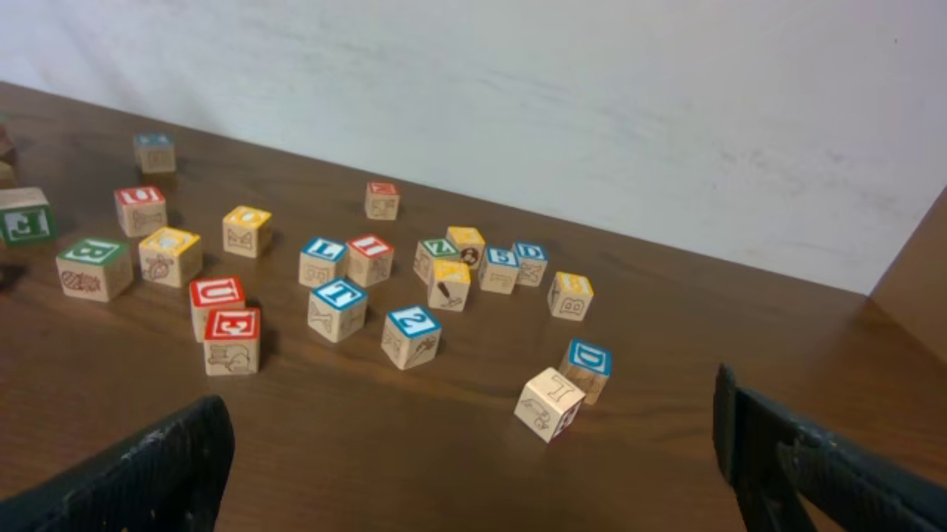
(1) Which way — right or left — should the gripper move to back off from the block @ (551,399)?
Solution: Left.
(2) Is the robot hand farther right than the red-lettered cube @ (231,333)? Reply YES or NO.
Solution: YES.
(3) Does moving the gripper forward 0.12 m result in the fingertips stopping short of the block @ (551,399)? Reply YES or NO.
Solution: YES.
